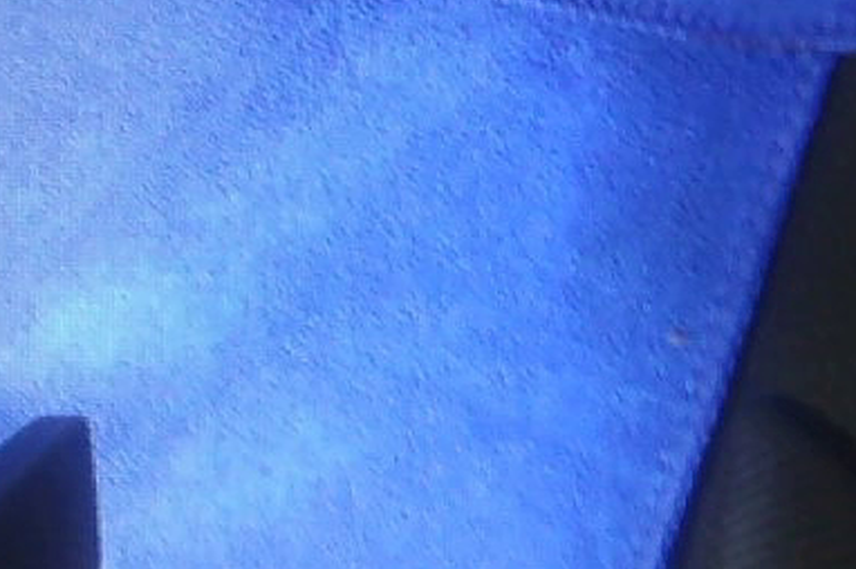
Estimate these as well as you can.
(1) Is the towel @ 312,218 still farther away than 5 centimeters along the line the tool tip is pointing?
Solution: Yes
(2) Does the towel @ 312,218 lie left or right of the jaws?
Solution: Left
